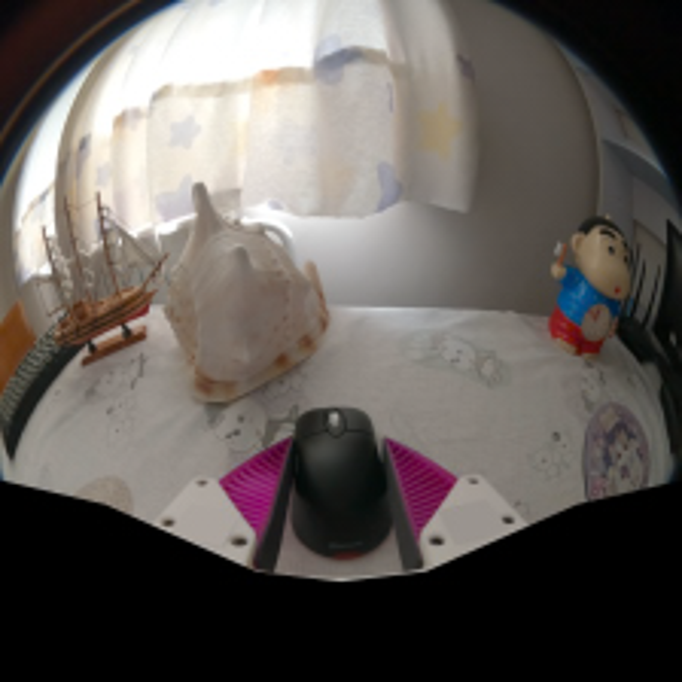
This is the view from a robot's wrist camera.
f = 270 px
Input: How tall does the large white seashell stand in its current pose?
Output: roughly 14.7 centimeters
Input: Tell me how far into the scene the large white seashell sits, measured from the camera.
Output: roughly 20.0 centimeters
